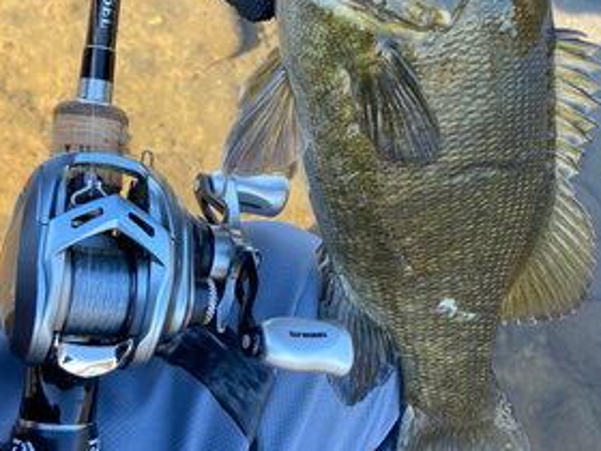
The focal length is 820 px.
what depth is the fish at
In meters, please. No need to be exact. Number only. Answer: 0.28
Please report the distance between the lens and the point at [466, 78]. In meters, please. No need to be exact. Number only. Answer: 0.28
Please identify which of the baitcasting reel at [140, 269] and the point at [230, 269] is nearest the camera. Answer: baitcasting reel at [140, 269]
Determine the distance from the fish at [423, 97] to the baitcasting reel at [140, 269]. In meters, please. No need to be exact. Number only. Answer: 0.11
